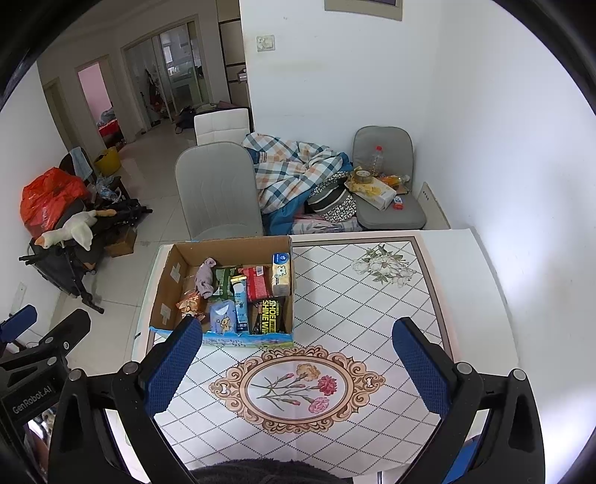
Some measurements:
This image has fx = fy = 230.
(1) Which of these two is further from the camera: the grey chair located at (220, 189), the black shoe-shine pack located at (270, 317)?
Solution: the grey chair
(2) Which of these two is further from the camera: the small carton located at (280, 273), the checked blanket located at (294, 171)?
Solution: the checked blanket
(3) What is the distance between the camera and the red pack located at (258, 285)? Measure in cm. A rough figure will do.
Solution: 56 cm
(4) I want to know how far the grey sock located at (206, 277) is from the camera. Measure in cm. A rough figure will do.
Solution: 57 cm
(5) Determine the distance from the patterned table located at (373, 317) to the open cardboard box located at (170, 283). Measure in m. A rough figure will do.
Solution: 0.53 m
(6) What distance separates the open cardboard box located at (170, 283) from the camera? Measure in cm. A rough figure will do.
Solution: 54 cm
